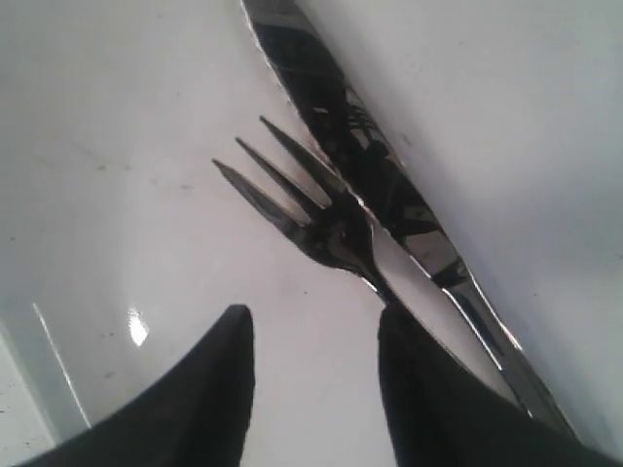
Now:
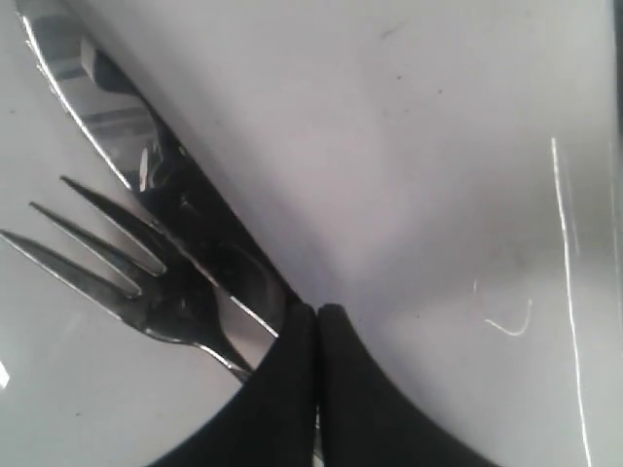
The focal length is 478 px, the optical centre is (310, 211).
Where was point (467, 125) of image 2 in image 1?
out of view
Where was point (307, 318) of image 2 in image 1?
on the gripper
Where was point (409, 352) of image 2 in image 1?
[598, 295]
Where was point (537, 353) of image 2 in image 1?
out of view
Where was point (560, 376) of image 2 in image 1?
out of view
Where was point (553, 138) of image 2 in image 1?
out of view
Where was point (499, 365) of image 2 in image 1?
out of view
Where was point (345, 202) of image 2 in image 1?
[559, 135]
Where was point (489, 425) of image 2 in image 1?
out of view
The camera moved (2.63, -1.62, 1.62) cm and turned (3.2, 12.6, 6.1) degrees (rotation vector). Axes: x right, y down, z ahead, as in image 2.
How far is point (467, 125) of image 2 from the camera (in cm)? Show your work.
Same point in image 1: out of view, so can't triangulate
Depth: about 13.4 cm
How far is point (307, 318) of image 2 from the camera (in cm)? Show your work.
Same point in image 1: it moves with the camera, so can't triangulate
Depth: about 10.5 cm
